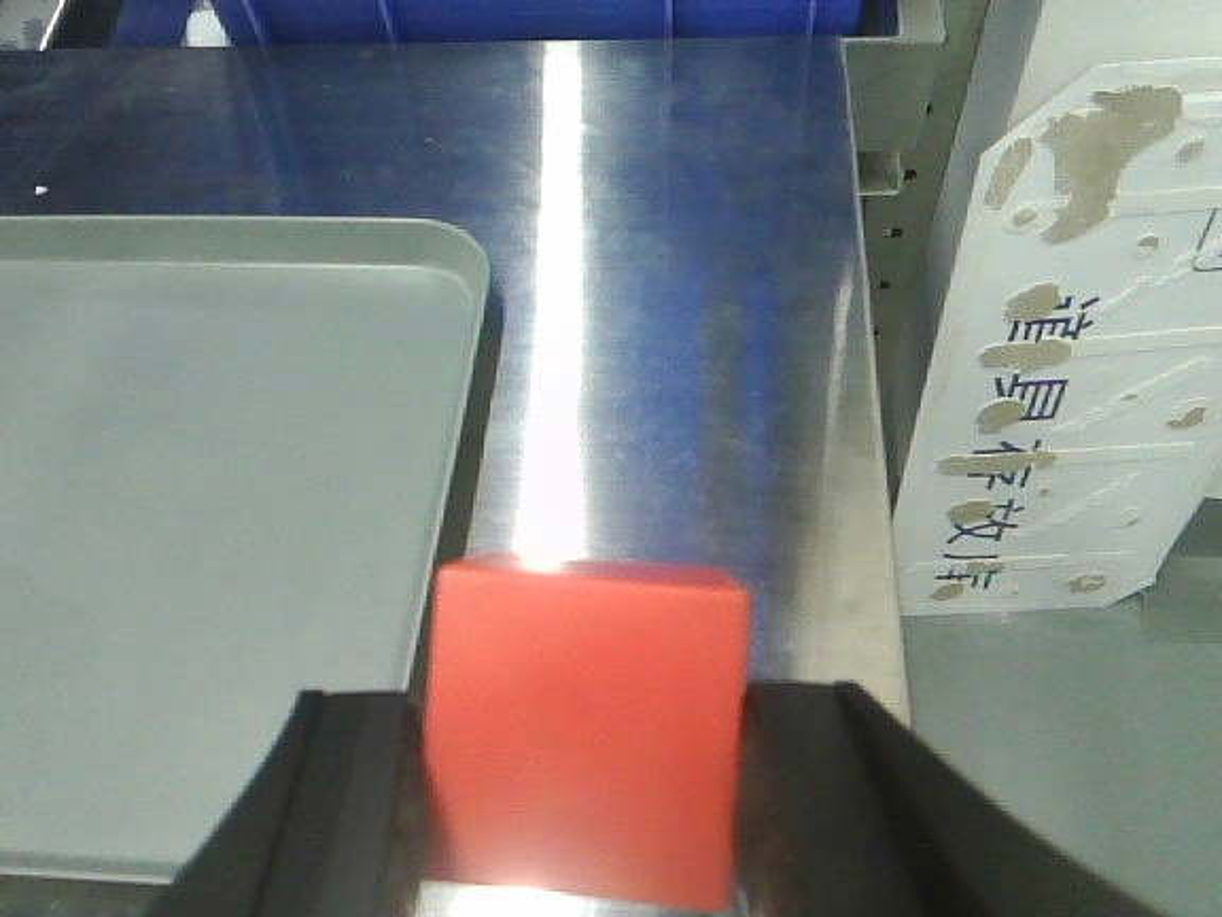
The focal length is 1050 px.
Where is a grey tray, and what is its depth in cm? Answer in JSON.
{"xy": [179, 429], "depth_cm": 36.6}
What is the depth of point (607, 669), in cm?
10.2
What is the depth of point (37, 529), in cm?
34.5
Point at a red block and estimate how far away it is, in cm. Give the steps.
Position in the image: (584, 695)
Opposite edges: (424, 720), (740, 741)
Size in the image = √((740 - 424)² + (741 - 720)²) = 317 px
Physical size ≈ 3.1 cm
Depth = focal length · physical size / size in the image = 1050 · 3.1 / 317 = 10.3 cm
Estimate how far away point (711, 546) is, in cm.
32.8
